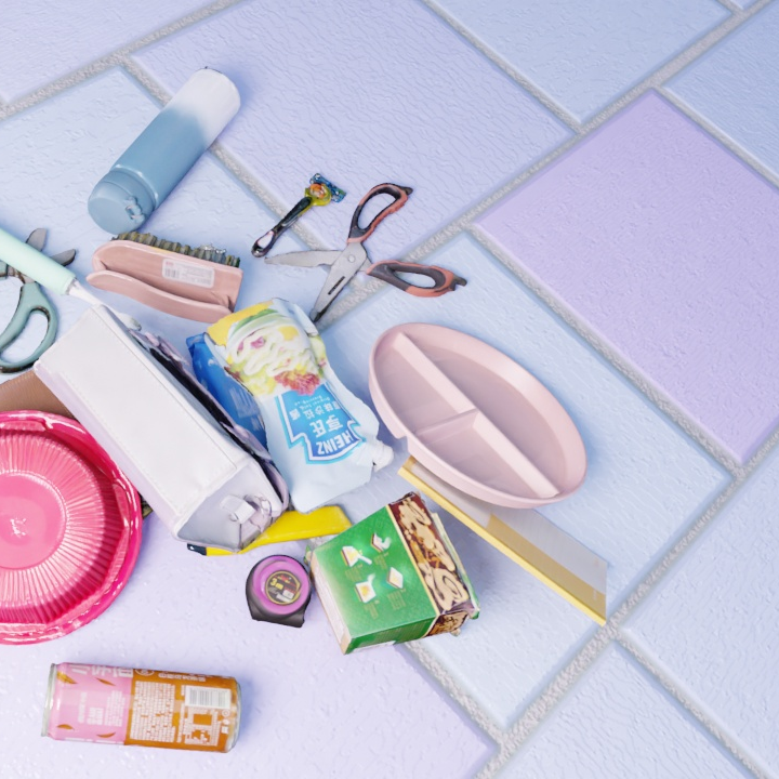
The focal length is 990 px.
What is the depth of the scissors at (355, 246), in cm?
105.2
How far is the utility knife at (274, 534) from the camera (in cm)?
87.7
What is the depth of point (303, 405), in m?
0.855
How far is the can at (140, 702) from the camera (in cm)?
76.3
